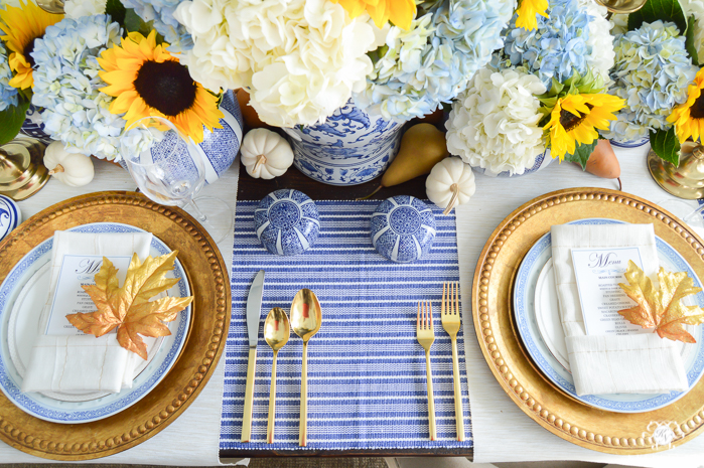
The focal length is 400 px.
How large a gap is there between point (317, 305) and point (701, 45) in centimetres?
71

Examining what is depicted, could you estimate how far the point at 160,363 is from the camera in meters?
0.62

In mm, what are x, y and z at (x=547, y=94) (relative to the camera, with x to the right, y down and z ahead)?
(278, -200, 573)

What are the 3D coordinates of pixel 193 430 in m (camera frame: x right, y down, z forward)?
(-0.24, 0.30, 0.62)

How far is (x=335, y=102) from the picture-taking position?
40cm

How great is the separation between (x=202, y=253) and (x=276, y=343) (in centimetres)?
20

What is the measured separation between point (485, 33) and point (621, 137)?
16.9 inches

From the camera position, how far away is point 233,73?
40 cm

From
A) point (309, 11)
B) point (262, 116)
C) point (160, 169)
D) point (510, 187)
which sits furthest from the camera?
point (510, 187)

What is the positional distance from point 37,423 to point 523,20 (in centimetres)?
85

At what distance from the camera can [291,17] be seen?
36cm

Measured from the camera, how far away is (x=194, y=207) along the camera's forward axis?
731 millimetres

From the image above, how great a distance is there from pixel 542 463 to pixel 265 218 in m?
0.71

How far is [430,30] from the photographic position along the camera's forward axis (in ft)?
1.34

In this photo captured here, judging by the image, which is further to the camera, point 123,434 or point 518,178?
point 518,178

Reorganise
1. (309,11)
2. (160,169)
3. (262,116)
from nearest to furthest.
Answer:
(309,11), (262,116), (160,169)

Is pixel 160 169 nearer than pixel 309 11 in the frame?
No

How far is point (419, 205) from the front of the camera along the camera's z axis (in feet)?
2.25

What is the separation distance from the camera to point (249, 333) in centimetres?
66

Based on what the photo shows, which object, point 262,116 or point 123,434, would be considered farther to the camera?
point 123,434

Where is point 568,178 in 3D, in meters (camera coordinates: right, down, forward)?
(0.42, -0.11, 0.78)

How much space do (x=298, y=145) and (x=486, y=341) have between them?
46cm

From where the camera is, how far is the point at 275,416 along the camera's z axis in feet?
2.06
